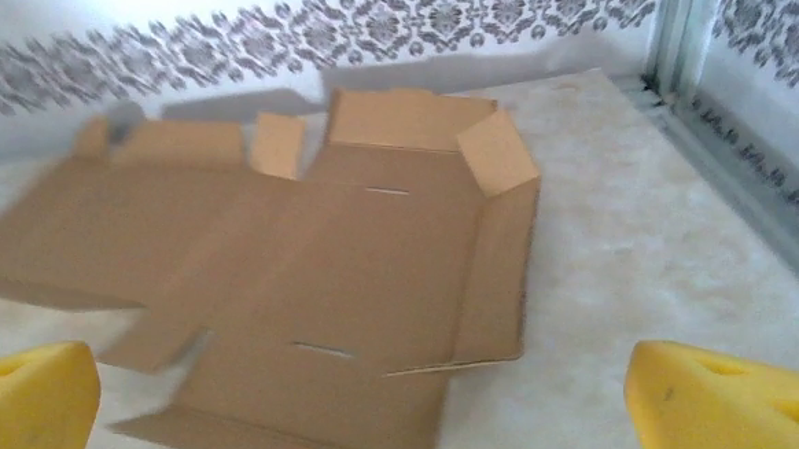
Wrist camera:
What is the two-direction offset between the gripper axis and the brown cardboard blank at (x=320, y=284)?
left 2.6 cm / down 15.3 cm
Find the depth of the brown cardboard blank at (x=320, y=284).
roughly 35.6 cm
